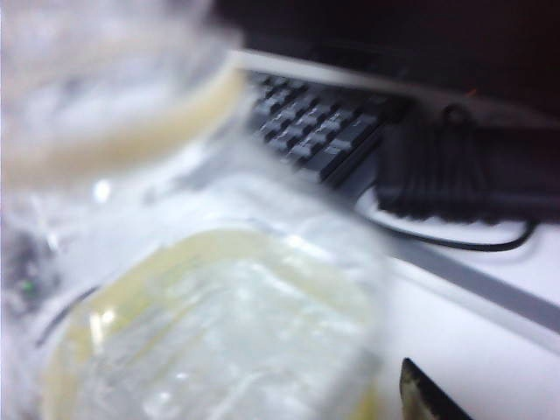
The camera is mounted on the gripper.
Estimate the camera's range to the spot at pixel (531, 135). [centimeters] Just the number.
22.6

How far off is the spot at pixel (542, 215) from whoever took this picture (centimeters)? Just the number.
20.9

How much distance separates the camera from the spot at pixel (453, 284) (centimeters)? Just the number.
19.7

